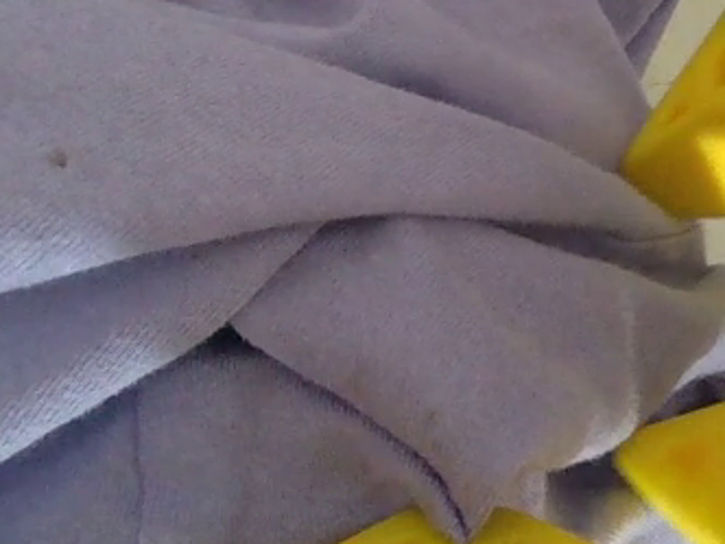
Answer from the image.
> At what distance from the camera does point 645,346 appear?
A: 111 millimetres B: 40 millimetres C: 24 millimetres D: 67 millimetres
A
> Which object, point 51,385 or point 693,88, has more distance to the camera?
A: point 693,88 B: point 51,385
A
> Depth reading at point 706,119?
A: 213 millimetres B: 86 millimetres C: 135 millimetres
C
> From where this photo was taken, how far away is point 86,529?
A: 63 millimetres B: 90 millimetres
B
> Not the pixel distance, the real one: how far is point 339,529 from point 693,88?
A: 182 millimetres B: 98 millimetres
B
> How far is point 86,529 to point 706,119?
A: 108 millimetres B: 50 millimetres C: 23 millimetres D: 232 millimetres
A
